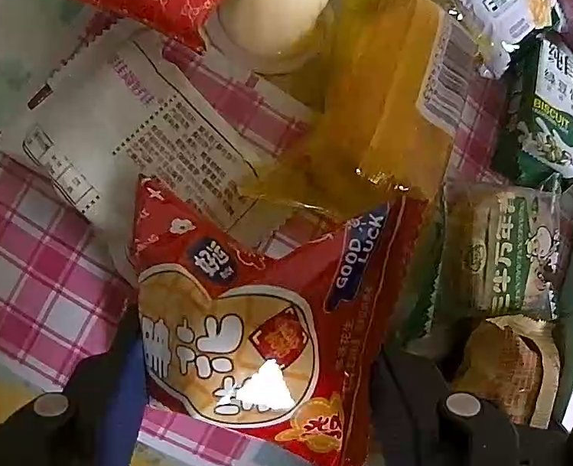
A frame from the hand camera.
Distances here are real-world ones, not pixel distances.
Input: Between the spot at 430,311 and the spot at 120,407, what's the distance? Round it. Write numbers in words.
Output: twelve centimetres
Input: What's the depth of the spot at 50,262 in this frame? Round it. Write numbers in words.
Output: fourteen centimetres
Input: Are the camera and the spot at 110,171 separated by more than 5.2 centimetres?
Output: yes
